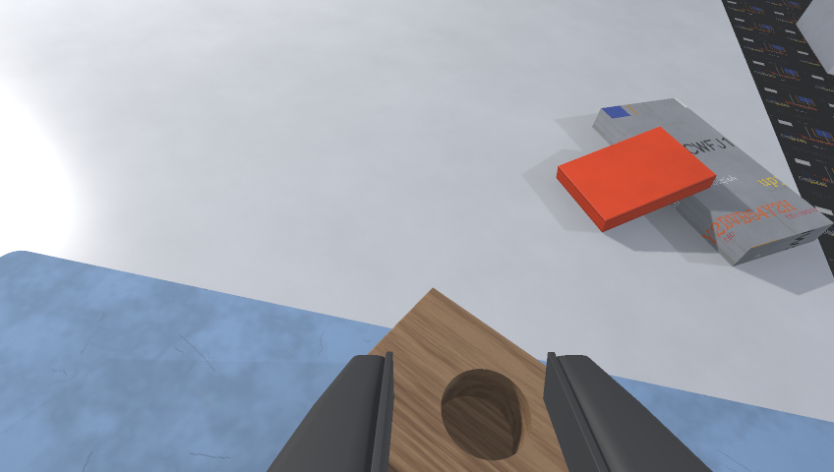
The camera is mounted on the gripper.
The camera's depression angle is 47°.
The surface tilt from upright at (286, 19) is 90°.
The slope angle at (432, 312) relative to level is 0°.
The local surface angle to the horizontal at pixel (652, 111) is 0°.
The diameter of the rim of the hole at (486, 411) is 0.026 m.
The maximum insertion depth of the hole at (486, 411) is 0.020 m.
